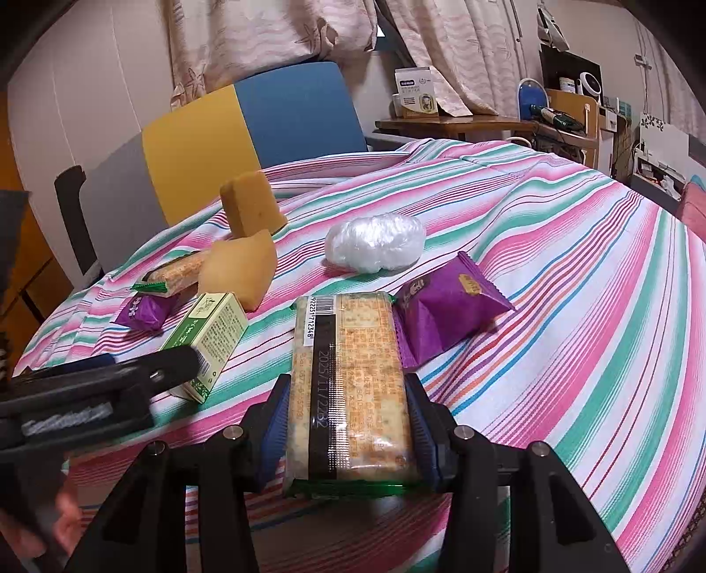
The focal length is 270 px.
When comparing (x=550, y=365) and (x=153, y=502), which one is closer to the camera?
(x=153, y=502)

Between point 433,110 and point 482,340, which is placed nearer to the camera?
point 482,340

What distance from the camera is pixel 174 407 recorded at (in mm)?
140

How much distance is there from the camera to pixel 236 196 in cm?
25.0

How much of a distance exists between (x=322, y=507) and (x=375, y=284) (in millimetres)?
145

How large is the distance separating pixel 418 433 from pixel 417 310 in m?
0.059

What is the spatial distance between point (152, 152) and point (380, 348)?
3.340 ft

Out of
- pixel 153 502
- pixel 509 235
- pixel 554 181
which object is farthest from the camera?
pixel 554 181

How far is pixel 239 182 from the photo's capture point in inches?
9.69

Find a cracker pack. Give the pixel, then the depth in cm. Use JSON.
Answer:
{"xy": [349, 388], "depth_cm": 10.4}

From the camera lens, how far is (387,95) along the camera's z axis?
3.244 ft

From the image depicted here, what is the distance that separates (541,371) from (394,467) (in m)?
0.085

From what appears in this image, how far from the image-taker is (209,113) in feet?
2.123

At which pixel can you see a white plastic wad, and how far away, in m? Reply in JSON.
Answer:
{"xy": [375, 243], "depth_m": 0.183}

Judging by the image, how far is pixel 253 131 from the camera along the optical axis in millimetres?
708

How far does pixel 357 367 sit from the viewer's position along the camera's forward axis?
0.111 m

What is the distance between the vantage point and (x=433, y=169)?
365mm

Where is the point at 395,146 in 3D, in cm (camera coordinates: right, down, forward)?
(14.1, -46.6, 67.4)

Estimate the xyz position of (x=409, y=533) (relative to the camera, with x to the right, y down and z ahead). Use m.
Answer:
(0.023, 0.082, 0.071)
